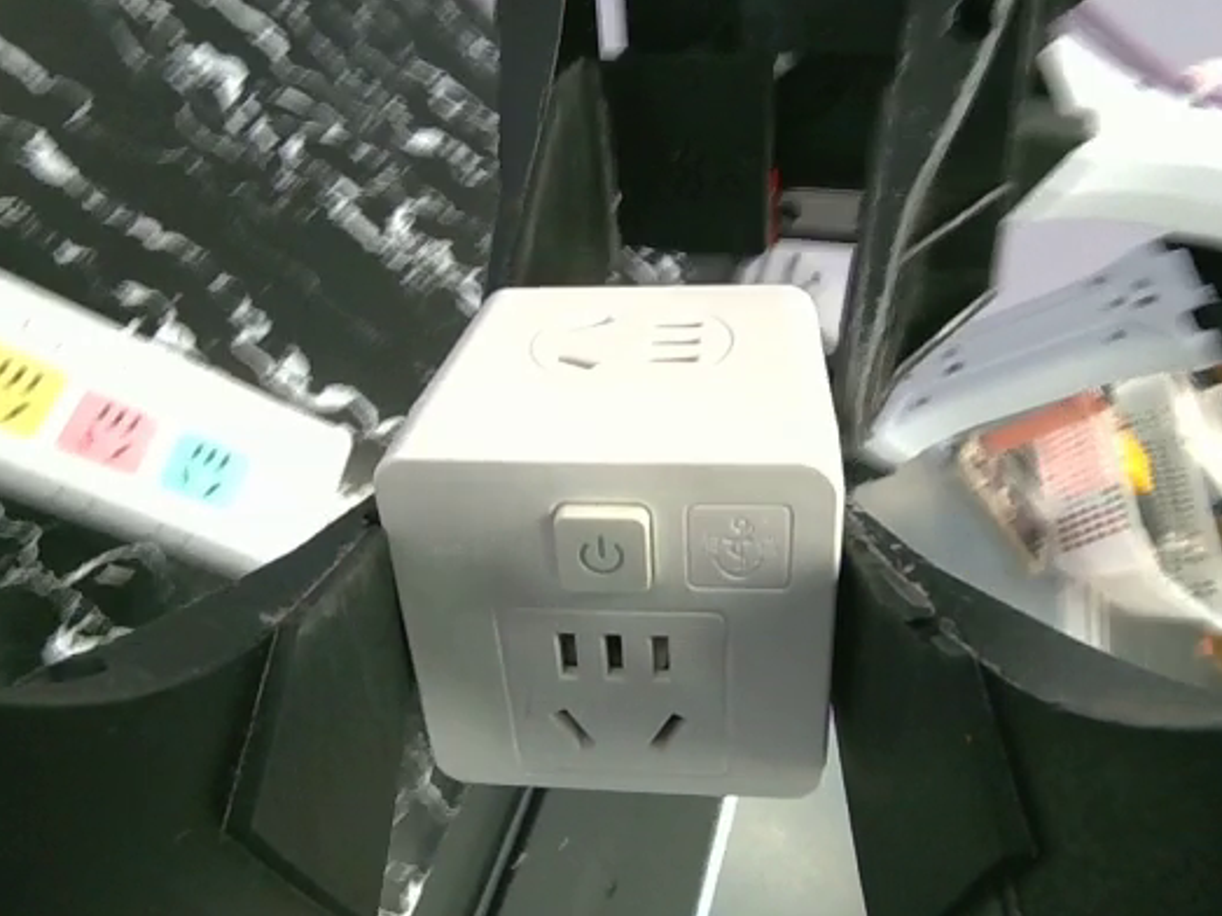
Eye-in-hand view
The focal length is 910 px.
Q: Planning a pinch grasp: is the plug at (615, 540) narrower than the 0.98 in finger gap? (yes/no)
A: No.
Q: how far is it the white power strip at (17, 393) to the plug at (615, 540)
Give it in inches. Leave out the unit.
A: 14.6
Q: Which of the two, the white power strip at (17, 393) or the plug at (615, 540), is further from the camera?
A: white power strip
